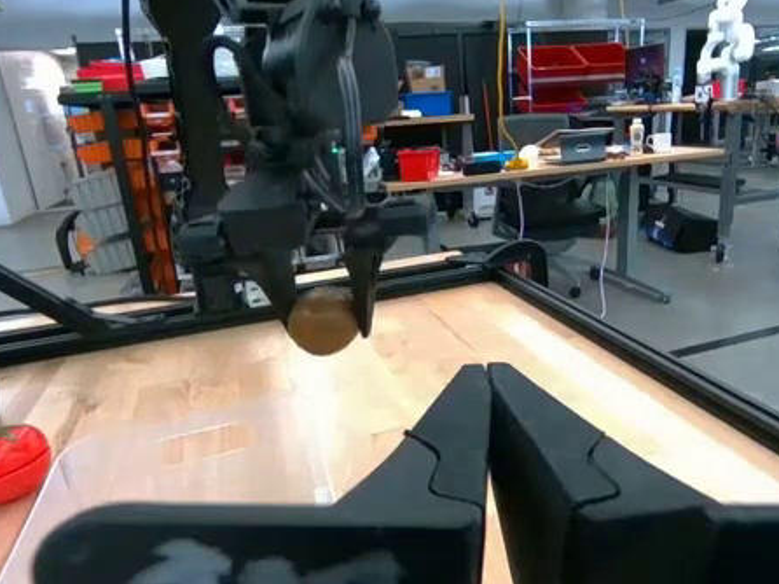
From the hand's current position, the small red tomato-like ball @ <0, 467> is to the left.
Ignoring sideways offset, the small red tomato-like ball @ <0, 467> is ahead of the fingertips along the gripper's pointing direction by twenty-two centimetres.
